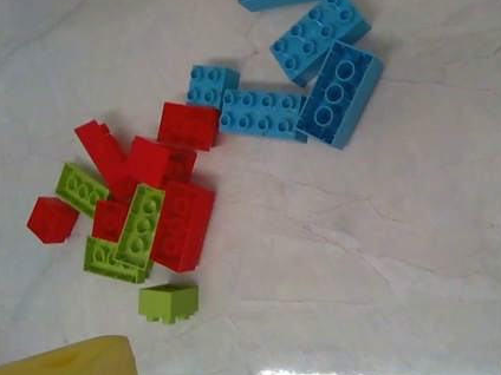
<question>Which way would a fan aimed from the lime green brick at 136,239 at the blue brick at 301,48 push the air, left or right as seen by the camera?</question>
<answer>right</answer>
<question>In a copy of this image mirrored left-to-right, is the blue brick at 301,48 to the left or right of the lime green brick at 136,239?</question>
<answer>left</answer>
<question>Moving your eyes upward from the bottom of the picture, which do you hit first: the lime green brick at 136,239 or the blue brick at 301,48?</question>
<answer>the lime green brick</answer>
